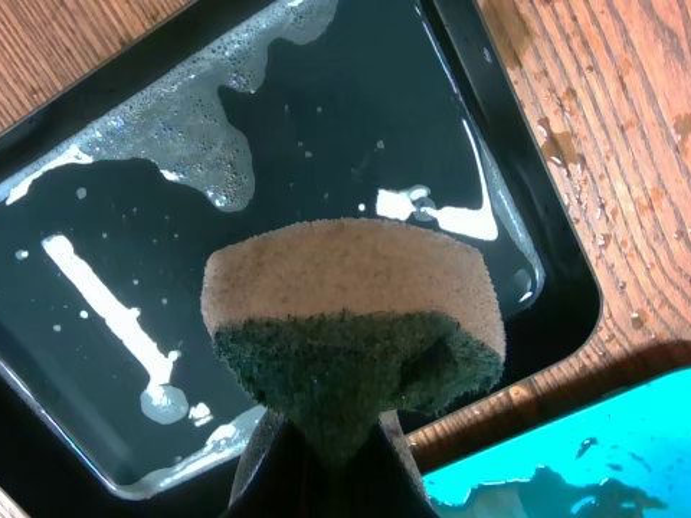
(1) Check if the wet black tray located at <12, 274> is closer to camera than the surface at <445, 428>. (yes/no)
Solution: yes
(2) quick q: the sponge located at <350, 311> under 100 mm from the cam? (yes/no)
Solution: yes
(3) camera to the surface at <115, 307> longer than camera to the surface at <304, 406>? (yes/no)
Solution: yes
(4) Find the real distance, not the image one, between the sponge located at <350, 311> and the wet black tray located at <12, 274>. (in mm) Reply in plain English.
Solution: 211 mm or so.
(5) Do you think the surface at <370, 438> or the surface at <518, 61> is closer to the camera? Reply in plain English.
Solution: It looks like the surface at <370, 438> is nearer.
